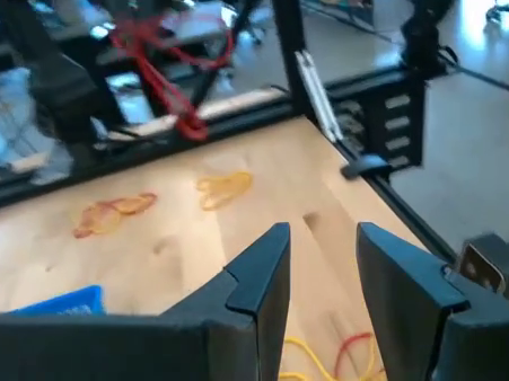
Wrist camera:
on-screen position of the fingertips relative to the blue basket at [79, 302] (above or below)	above
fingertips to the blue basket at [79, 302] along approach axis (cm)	15.1
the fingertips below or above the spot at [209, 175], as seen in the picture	below
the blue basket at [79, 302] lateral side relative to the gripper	left
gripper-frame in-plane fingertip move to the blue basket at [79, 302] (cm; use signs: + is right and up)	(-18.7, -14.1)
